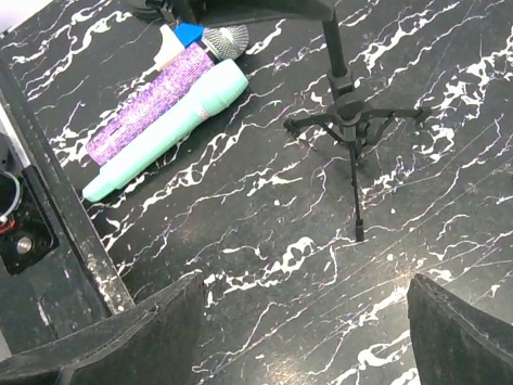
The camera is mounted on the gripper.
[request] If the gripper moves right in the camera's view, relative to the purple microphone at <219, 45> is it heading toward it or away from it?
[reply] Away from it
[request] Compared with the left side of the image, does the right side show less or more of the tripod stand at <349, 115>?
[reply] More
